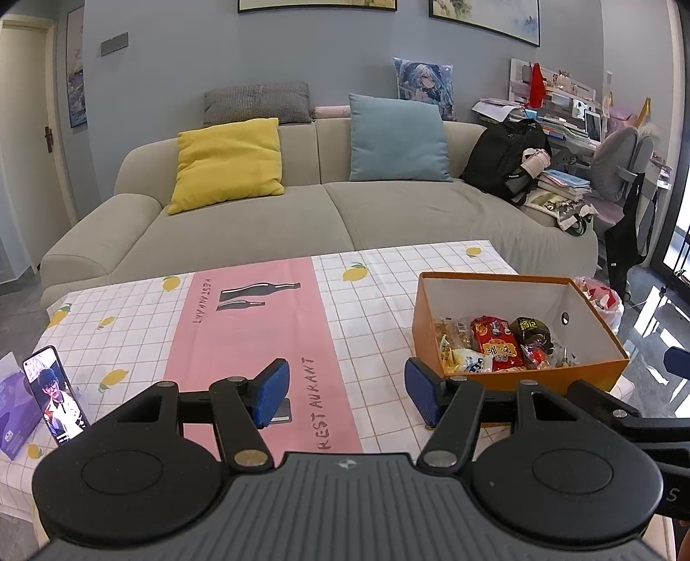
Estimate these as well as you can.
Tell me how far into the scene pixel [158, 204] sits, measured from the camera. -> Roughly 1178 millimetres
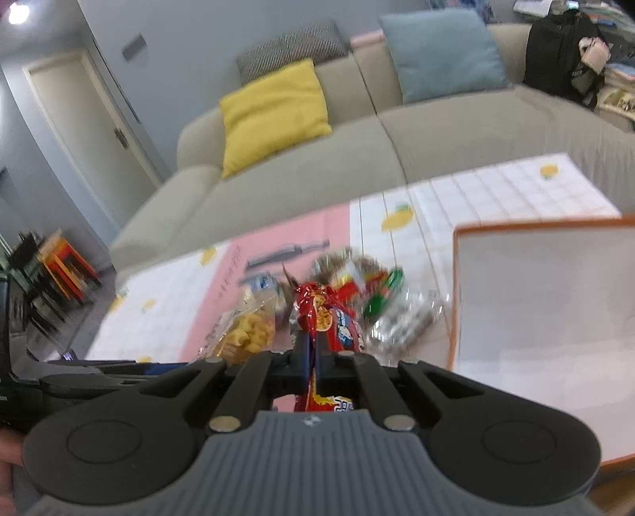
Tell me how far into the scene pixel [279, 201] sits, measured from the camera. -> Roughly 710 millimetres
